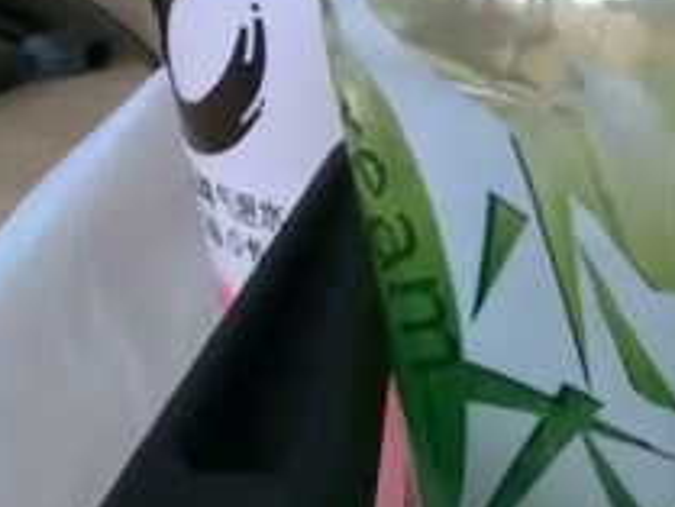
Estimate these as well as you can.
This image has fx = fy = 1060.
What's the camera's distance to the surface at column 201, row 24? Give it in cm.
15.4 cm
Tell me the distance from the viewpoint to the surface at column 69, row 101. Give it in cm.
57.5 cm
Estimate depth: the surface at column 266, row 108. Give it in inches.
6.1 in
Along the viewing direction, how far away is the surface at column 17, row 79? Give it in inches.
23.6 in
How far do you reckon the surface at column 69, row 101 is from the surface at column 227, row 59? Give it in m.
0.440 m
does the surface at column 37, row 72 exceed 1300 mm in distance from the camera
nope
